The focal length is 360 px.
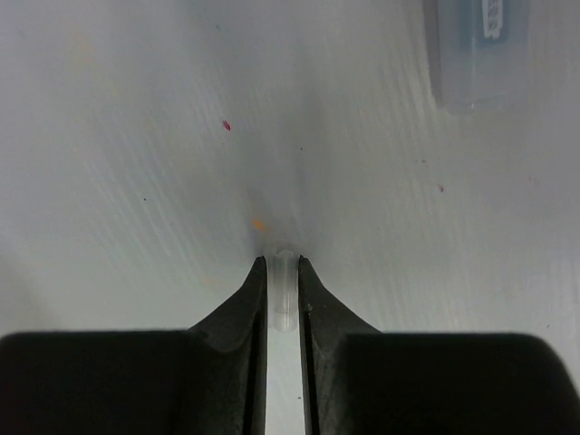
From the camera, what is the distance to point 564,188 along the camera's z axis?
0.417 ft

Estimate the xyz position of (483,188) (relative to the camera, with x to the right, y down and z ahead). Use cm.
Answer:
(7.2, -1.1, 13.0)

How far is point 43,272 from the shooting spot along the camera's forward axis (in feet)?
0.534

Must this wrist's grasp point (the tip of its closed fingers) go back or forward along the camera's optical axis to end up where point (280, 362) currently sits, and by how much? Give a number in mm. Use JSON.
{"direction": "forward", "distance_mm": 26}

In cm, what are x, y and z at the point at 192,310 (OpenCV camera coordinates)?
(-4.5, 4.3, 16.5)

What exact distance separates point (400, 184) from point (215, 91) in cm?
7.4

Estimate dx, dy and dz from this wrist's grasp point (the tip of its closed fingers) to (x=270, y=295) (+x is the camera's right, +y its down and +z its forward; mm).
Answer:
(-6, 13, 7)

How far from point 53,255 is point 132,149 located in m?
0.068

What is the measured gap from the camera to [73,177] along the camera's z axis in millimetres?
141

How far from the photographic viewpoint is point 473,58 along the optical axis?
10.7 centimetres

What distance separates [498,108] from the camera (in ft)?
0.384

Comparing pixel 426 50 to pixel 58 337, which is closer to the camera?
pixel 58 337

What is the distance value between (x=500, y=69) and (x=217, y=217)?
0.110 meters

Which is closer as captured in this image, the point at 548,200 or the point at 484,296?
the point at 548,200

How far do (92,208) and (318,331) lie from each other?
115mm

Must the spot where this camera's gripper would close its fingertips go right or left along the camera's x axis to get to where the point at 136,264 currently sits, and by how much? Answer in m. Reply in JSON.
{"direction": "left", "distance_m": 0.065}

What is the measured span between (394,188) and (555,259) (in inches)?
2.85

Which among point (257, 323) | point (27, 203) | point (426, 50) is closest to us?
point (257, 323)

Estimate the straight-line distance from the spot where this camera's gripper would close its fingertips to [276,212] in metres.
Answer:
0.025

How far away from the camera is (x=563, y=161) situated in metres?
0.123

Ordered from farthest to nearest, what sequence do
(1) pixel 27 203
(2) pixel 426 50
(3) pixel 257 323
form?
(1) pixel 27 203 → (2) pixel 426 50 → (3) pixel 257 323

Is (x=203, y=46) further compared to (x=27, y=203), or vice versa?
(x=27, y=203)

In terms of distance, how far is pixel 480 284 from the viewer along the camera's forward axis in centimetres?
14.7

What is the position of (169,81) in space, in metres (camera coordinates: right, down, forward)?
(-0.041, -0.047, 0.122)

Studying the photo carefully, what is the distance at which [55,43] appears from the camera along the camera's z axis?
0.120m

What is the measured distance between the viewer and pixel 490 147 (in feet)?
0.403

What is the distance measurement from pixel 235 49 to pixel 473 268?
0.406 feet
